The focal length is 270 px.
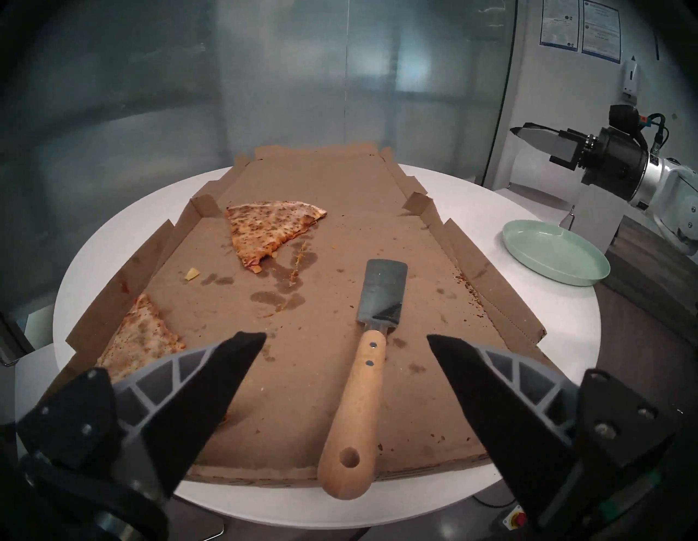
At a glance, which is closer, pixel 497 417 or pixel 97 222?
pixel 497 417

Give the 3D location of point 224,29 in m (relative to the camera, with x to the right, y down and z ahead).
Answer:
(-0.347, -0.678, 0.618)

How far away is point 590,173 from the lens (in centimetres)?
26.5

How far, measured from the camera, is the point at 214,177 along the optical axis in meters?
0.66

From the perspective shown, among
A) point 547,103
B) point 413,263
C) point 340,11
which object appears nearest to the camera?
point 413,263

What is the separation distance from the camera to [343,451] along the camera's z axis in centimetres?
11.6

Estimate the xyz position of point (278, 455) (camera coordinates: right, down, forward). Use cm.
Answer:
(-4.8, 12.9, 17.0)

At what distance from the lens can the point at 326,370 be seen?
22.7 centimetres

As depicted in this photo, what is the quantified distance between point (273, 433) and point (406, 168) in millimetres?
780

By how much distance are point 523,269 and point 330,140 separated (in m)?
0.87

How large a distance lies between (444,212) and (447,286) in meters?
0.25

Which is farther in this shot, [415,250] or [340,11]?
[340,11]

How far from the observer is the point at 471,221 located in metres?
0.50

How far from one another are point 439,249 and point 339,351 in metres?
0.24

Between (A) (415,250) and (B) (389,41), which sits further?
(B) (389,41)

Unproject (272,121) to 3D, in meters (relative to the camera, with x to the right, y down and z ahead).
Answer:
(-0.251, -0.495, 0.847)

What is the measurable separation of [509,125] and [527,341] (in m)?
2.04

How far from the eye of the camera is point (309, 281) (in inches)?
12.88

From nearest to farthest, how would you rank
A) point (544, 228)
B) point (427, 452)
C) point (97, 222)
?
1. point (427, 452)
2. point (544, 228)
3. point (97, 222)

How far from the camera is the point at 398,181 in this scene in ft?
2.10

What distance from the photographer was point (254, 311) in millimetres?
282

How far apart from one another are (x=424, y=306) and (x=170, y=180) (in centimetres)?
83.6

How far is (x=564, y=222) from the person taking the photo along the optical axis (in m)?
1.42
